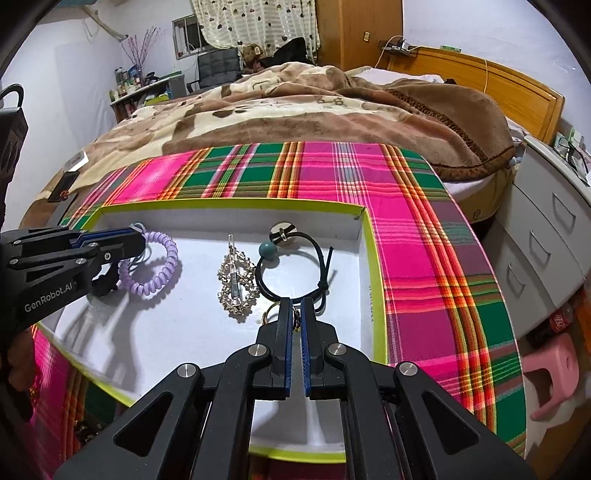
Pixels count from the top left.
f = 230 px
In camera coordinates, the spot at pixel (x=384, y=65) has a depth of 128.1cm.
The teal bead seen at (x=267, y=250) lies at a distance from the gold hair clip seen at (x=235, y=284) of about 3.2cm.
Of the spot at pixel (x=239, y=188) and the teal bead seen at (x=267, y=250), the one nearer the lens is the teal bead seen at (x=267, y=250).
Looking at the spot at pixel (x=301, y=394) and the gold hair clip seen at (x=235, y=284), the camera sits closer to the spot at pixel (x=301, y=394).
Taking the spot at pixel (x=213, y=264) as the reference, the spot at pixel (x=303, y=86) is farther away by 64.5cm.
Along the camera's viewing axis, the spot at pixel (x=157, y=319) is 13.3cm out.
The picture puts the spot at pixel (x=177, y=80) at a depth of 162.2cm.
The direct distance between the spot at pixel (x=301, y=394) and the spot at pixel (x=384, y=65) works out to 207.6cm.
